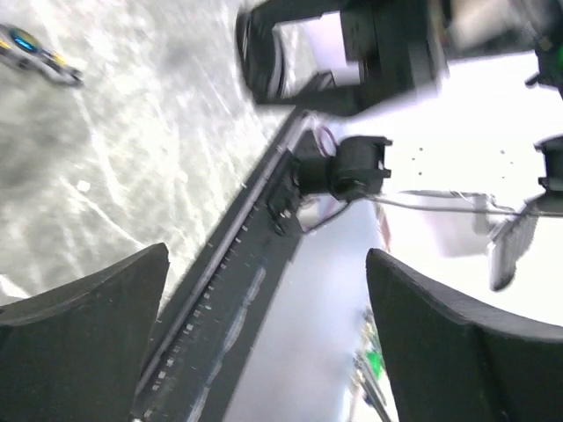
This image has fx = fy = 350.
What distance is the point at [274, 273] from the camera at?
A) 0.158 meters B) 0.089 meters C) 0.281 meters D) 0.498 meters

D)

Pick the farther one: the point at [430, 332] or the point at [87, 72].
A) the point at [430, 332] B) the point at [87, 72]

B)

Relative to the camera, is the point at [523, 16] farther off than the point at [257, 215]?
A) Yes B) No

B)

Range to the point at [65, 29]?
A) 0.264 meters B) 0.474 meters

A)

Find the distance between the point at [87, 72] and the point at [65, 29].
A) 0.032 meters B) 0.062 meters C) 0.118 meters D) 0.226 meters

A)

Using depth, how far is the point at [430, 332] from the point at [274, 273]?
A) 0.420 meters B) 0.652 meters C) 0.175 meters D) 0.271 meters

A)

